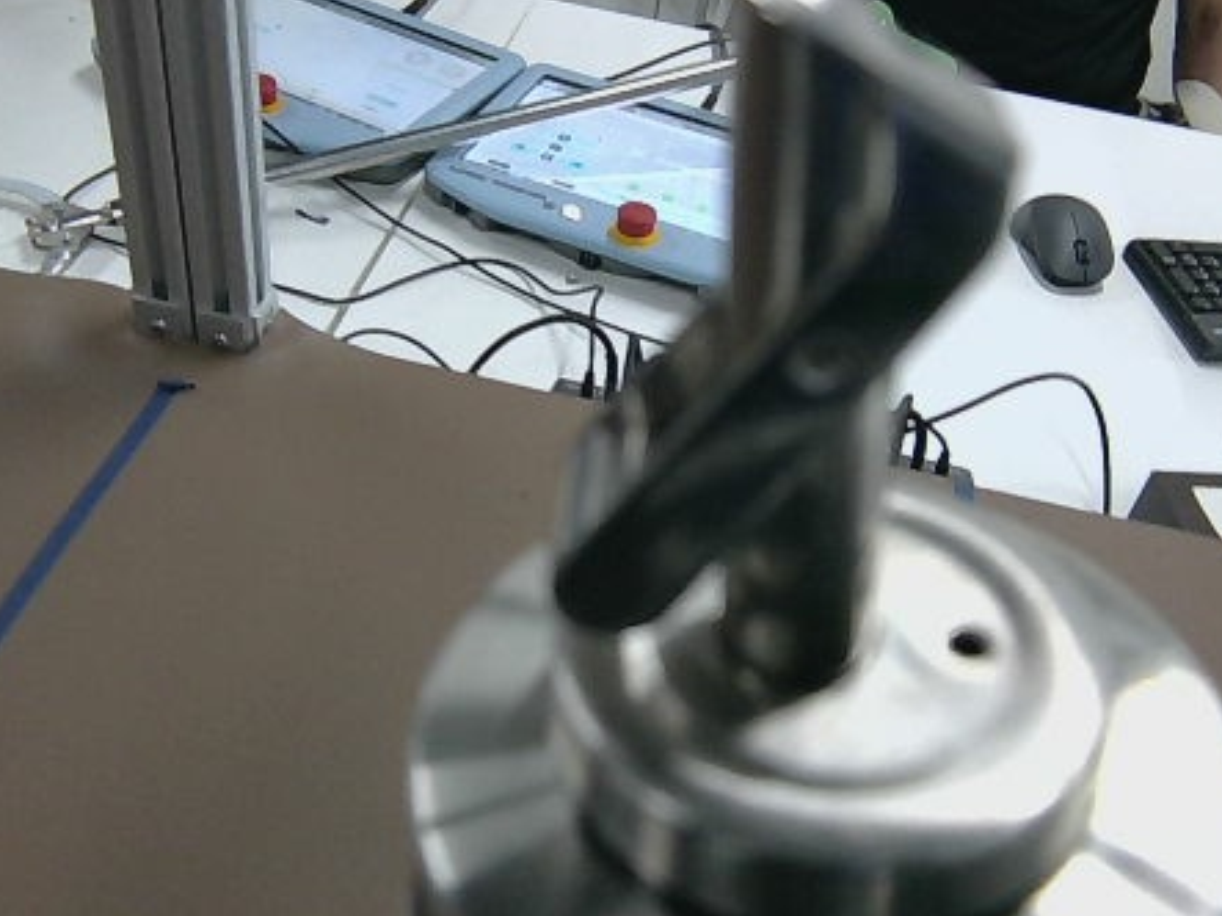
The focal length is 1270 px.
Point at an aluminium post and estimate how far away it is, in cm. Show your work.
Pixel: (177, 34)
Opposite edges: (100, 43), (249, 33)
Span in the image = √((249 - 100)² + (43 - 33)²) = 149 px
True span ≈ 6.5 cm
Distance from the camera = focal length × true span / span in the image = 1270 × 6.5 / 149 = 55.4 cm
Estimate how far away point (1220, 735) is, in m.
0.164
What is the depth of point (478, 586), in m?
0.568
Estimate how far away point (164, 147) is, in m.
0.584
